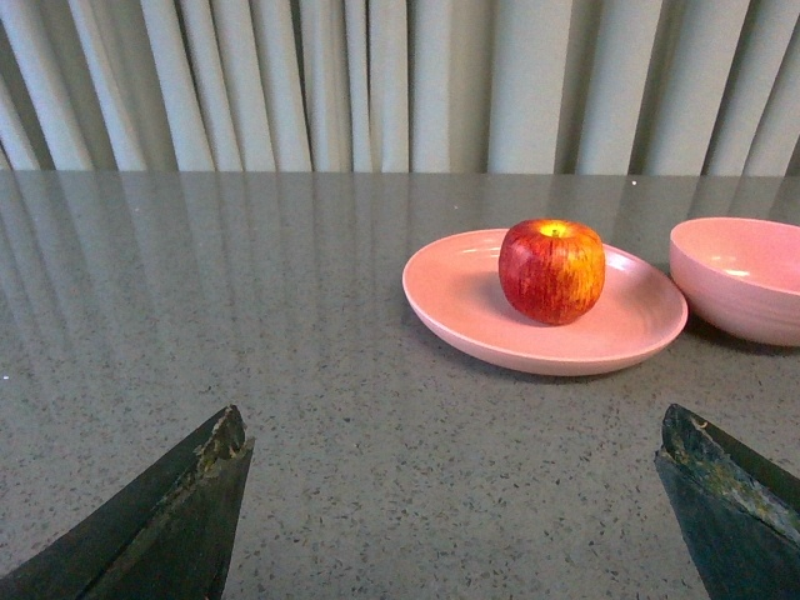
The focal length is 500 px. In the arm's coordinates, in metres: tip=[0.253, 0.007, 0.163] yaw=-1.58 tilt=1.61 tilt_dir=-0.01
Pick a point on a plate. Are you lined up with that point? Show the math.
Plate: pixel (463, 294)
Spot straight below the gripper: below the picture
Gap right in the picture ≈ 0.043 m
Gap up in the picture ≈ 0.263 m
Picture right, in the arm's axes = (cos(yaw), sin(yaw)) = (cos(-1.58), sin(-1.58)) = (-0.009, -1.000)
Picture up, in the arm's axes = (-sin(yaw), cos(yaw)) = (1.000, -0.009)
Move = gap right × picture right + gap up × picture up = 0.043 × (-0.009, -1.000) + 0.263 × (1.000, -0.009) = (0.263, -0.045) m
Target = tip + move = (0.253, 0.007) + (0.263, -0.045) = (0.516, -0.038) m
Length of the move = √(0.263² + (-0.045)²) = 0.267 m
Lined up (within 0.02 m)? 0.267 ≥ 0.02, so no
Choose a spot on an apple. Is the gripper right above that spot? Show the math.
Apple: pixel (550, 270)
Spot straight below the gripper: below the picture
Gap right in the picture ≈ 0.087 m
Gap up in the picture ≈ 0.207 m
Picture right, in the arm's axes = (cos(yaw), sin(yaw)) = (cos(-1.58), sin(-1.58)) = (-0.009, -1.000)
Picture up, in the arm's axes = (-sin(yaw), cos(yaw)) = (1.000, -0.009)
Move = gap right × picture right + gap up × picture up = 0.087 × (-0.009, -1.000) + 0.207 × (1.000, -0.009) = (0.206, -0.089) m
Target = tip + move = (0.253, 0.007) + (0.206, -0.089) = (0.459, -0.082) m
Length of the move = √(0.206² + (-0.089)²) = 0.224 m
Lined up (within 0.02 m)? 0.224 ≥ 0.02, so no
